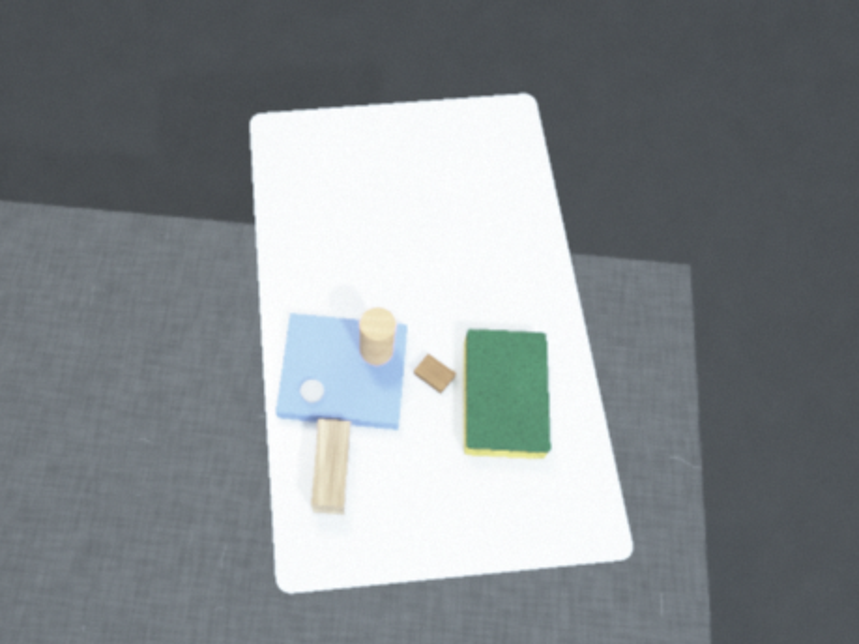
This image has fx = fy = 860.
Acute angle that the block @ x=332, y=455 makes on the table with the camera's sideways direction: 88 deg
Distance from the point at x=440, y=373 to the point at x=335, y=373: 10 cm
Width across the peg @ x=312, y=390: 2 cm
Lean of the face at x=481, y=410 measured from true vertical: 90 deg
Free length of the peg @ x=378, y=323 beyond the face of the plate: 6 cm
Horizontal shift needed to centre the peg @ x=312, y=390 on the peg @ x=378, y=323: 7 cm
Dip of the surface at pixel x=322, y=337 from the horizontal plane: 0 deg
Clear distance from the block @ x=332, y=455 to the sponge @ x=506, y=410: 10 cm
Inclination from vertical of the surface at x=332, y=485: 90 deg
